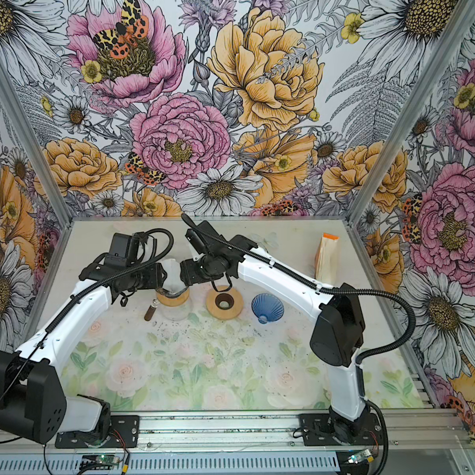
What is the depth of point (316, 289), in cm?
52.8
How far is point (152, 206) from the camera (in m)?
1.24
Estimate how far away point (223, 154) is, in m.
1.05
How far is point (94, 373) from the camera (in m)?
0.85
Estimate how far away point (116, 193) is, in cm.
118.6
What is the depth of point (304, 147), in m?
1.04
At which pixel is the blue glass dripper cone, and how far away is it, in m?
(265, 312), 0.950 m
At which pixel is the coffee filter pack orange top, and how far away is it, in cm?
(325, 263), 100.3 cm
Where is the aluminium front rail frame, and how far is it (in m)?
(453, 437), 0.751 m
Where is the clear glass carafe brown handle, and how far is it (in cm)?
(171, 309), 96.6 cm
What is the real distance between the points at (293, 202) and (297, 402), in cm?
74.4
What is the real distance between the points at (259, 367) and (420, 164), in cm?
77.6
